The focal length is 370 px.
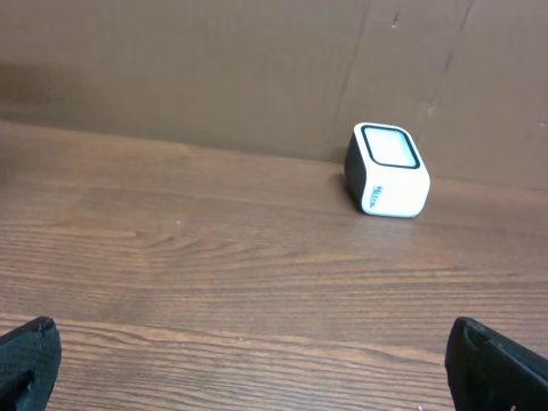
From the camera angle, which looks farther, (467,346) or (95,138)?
(95,138)

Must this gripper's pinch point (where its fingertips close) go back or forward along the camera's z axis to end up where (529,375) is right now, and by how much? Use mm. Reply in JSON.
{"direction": "back", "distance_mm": 25}

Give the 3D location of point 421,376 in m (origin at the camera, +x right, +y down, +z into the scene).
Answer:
(0.115, 0.133, 0.296)

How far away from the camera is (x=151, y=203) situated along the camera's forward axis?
432 mm

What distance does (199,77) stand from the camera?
0.552 m

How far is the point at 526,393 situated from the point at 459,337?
0.78 inches

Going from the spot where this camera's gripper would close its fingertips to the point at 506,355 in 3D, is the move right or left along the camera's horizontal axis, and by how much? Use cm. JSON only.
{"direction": "right", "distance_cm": 5.4}

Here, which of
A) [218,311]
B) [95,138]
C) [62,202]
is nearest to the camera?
[218,311]

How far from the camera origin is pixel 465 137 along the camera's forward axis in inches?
25.02

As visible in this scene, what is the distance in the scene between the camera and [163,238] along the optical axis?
1.252 feet

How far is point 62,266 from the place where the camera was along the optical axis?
31.9 cm

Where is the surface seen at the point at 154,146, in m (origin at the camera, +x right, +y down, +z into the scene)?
(-0.188, -0.092, 0.569)

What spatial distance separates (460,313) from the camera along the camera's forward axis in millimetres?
368

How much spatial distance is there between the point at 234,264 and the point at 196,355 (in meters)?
0.111

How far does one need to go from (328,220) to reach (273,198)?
7.8 centimetres

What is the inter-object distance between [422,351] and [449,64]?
439mm

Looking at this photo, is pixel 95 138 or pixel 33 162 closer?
pixel 33 162

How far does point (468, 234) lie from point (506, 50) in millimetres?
286

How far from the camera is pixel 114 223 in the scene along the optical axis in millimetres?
387

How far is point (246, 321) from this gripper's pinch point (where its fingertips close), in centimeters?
22.3

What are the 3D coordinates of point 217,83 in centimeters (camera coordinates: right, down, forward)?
(-8.7, -18.5, 56.0)

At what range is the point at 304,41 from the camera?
537mm

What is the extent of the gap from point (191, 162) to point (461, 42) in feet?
1.414

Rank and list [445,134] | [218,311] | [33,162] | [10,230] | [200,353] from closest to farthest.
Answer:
[200,353], [218,311], [10,230], [33,162], [445,134]

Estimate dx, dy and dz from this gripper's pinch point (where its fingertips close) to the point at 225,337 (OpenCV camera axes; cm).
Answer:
(-3.1, 7.0, 19.6)

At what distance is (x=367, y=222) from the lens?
486mm
